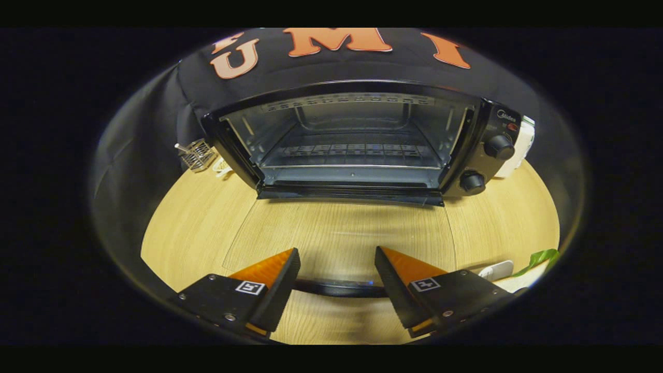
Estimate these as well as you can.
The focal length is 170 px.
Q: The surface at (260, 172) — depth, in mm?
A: 270
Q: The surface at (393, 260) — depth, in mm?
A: 115
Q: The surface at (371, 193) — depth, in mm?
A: 231
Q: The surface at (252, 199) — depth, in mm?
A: 305
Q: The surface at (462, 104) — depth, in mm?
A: 102
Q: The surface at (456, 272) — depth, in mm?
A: 75
